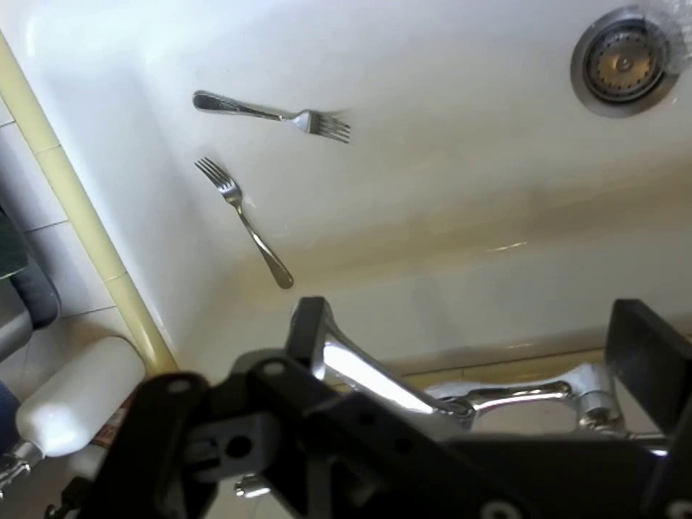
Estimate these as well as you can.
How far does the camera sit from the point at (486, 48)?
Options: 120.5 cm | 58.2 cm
58.2 cm
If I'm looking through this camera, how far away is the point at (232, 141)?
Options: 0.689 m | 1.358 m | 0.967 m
0.689 m
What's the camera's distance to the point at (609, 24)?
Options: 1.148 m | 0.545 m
0.545 m
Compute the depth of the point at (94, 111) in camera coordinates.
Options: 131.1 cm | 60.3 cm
60.3 cm
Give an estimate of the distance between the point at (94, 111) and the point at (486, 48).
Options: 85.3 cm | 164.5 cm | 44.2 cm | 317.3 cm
44.2 cm
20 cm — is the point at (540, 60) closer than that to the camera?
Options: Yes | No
No
